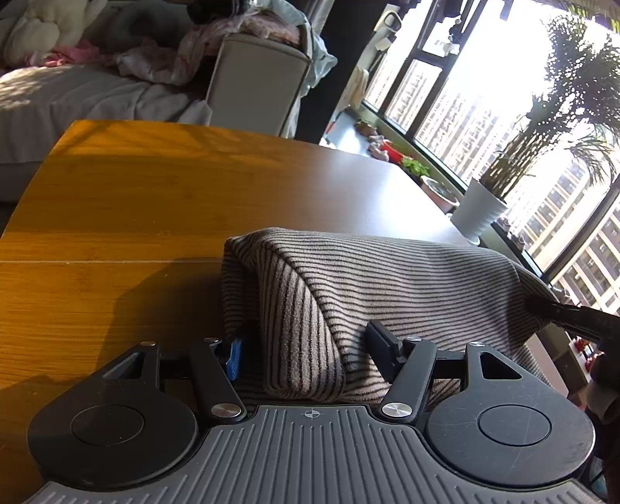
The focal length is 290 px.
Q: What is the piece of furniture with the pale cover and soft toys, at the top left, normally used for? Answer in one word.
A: Resting
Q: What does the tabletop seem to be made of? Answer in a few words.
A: Wood with a glossy finish
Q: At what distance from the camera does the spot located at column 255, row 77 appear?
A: Approximately 63.3 cm
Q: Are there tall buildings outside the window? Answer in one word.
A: Yes
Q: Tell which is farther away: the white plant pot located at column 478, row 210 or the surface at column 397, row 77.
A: The surface at column 397, row 77
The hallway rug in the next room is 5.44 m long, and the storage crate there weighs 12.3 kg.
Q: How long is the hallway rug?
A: The hallway rug is 5.44 m long.
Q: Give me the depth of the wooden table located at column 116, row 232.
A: Approximately 18.6 cm
